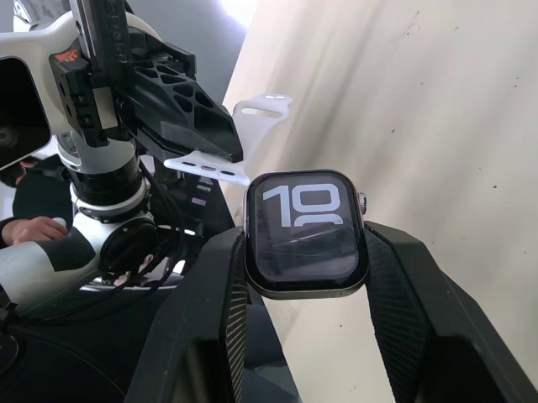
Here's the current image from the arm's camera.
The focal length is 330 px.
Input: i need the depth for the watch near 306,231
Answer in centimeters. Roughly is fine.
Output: 9 cm from the camera.
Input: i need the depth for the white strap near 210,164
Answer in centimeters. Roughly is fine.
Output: 11 cm from the camera.
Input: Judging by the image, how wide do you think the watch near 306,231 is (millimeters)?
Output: Just about 33 mm.
